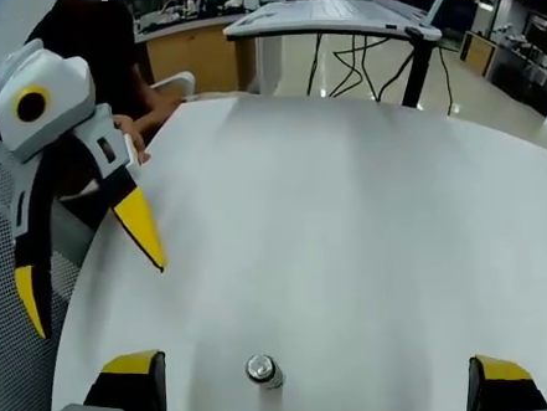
### Depth check: which is nearer the camera, the surface at x=127, y=190 or the surface at x=342, y=186?
surface at x=127, y=190

### Give me the range from the camera to the surface at x=325, y=256. Give it in cm. Digits only.
20.4

### Compute the depth of the surface at x=514, y=145 in camera coordinates. Give it in cm. Digits only.
32.3

### nearer the camera? the surface at x=416, y=360 or the surface at x=408, y=90
surface at x=416, y=360

### Range to the surface at x=123, y=312? Give it in cm. Digits only.
18.2

### In the actual world, the surface at x=123, y=312 is how far from the surface at x=127, y=190? Give it in cm. Digits only.
10.9

